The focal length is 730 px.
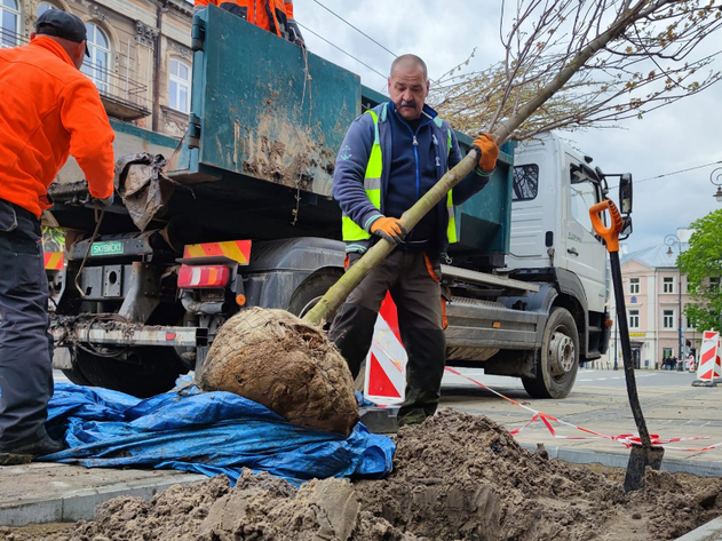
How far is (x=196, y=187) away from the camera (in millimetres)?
4910

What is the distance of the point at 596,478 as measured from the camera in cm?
310

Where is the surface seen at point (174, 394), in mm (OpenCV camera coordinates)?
(-971, 645, 3884)

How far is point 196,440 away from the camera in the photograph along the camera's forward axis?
9.81 feet

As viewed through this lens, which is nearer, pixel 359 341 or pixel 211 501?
pixel 211 501

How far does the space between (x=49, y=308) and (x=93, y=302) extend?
32 cm

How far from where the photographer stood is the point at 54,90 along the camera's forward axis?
3190 mm

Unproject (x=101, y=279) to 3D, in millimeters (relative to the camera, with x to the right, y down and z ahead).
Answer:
(-1992, 70, 5753)

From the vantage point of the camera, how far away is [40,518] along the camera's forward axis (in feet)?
7.41

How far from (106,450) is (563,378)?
23.9 ft

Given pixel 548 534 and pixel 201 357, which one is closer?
pixel 548 534

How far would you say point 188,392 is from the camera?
3.66m

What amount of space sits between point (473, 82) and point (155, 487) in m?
6.29

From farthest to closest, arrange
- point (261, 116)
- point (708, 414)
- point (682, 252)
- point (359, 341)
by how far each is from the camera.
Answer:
point (682, 252), point (708, 414), point (261, 116), point (359, 341)

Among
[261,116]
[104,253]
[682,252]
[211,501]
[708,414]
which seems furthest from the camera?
[682,252]

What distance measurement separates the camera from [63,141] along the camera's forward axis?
131 inches

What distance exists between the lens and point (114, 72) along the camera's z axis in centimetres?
2492

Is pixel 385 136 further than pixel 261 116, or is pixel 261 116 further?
pixel 261 116

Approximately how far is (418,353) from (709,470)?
1.58 metres

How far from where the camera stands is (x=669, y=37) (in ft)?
13.4

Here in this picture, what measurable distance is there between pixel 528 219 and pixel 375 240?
542 cm

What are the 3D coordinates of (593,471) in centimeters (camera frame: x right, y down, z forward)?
(109, 94, 337)

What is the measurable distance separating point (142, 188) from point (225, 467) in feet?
8.17
